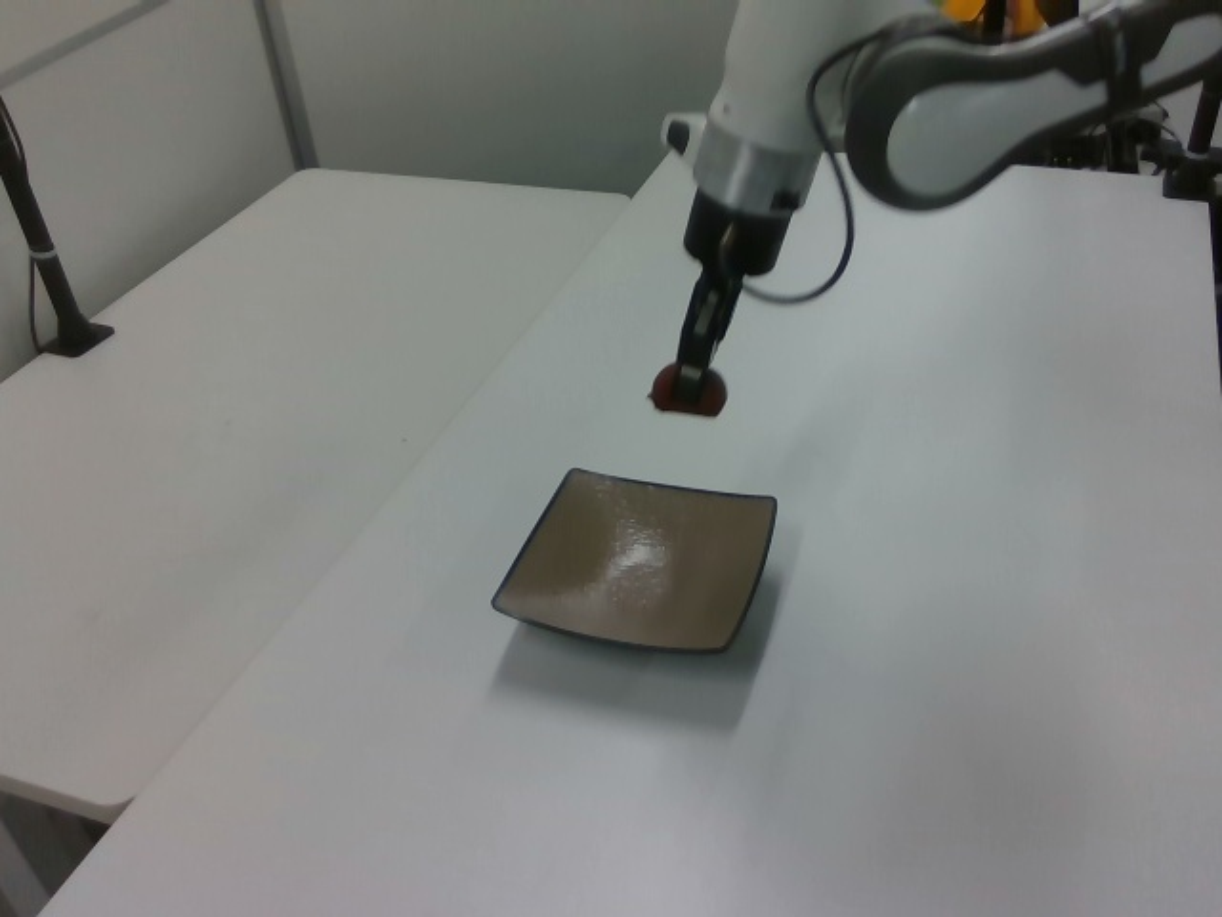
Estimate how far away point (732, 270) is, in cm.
87.2
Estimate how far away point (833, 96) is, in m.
0.81
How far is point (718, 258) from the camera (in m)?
0.87
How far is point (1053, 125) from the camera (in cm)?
71.8
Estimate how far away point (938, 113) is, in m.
0.70
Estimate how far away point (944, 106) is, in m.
0.70
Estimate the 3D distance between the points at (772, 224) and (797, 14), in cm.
15.2
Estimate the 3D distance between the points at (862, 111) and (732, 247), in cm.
16.1
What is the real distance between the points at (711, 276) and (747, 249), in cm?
3.4
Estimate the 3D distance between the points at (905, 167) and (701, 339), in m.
0.22
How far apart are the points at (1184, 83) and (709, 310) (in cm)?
34.5
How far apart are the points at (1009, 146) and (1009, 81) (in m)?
0.04
